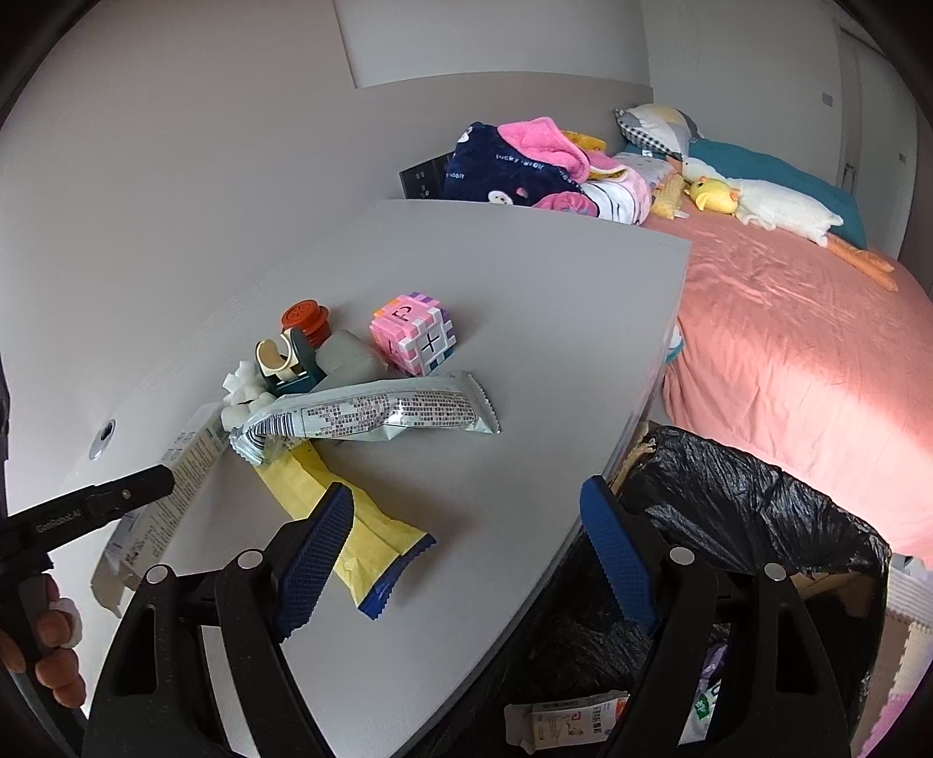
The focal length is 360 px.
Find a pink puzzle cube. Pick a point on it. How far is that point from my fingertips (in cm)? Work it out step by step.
Where the fingertips would meet: at (470, 491), depth ≈ 12.9 cm
Pink puzzle cube: at (414, 336), depth ≈ 21.5 cm
Ahead = object depth − fingertip depth = 21.5 − 12.9 = 8.6 cm
Right of the fingertips ≈ -3.3 cm
Down from the fingertips ≈ -7.1 cm
Straight-line distance = √(ahead² + right² + down²) = √(8.6² + (-3.3)² + (-7.1)²) = 11.6 cm
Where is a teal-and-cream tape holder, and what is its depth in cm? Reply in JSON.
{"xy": [286, 362], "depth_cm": 21.8}
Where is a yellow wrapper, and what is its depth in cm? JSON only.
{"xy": [375, 545], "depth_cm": 13.9}
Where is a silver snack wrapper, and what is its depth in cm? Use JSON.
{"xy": [374, 414], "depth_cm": 17.0}
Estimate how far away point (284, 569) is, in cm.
6.8
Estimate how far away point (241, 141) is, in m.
0.32
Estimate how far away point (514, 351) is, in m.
0.24
